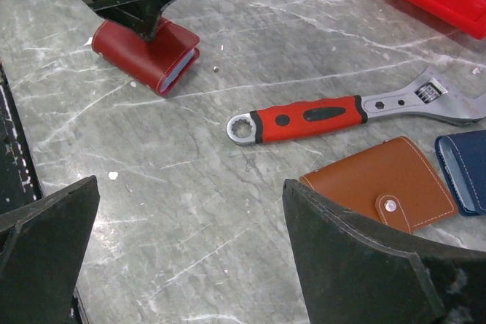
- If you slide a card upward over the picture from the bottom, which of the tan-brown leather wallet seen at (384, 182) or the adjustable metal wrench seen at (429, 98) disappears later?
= the adjustable metal wrench
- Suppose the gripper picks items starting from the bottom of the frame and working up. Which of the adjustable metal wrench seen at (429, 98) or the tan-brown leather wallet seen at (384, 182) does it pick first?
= the tan-brown leather wallet
